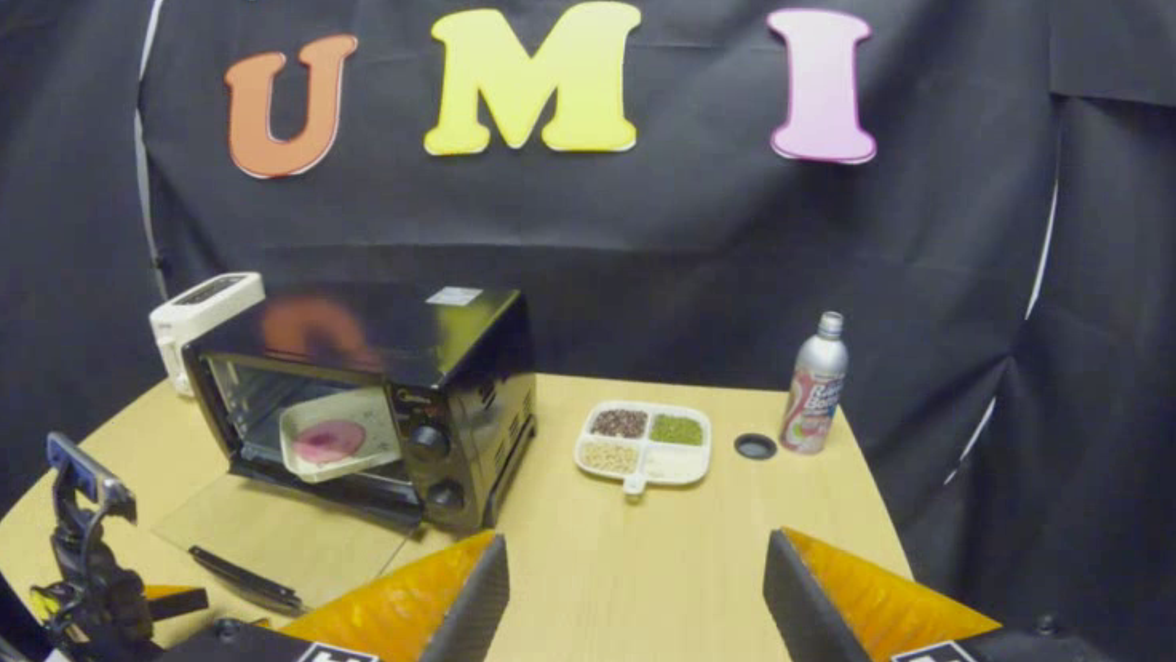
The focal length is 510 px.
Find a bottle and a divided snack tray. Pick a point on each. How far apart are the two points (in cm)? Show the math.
Bottle: pixel (825, 358), depth ≈ 53.8 cm
Divided snack tray: pixel (619, 454), depth ≈ 57.3 cm
Difference in the image plane ≈ 26.2 cm
Depth difference = 57.3 - 53.8 = 3.5 cm
Distance = √(difference in the image plane² + depth difference²) = √(26.2² + 3.5²) = 26.4 cm
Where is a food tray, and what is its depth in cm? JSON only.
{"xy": [328, 450], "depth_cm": 44.8}
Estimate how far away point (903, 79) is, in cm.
59.7
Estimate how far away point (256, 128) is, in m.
0.644
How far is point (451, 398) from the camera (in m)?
0.380
